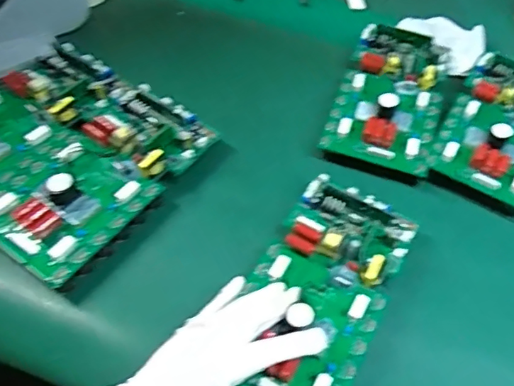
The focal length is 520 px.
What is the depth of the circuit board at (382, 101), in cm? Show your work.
Edge pixels: (409, 31), (370, 164)
Physical size ≈ 17.2 cm
Size in pixels = √((409 - 370)² + (164 - 31)²) = 139 px
Depth = focal length · physical size / size in pixels = 520 · 17.2 / 139 = 64.3 cm
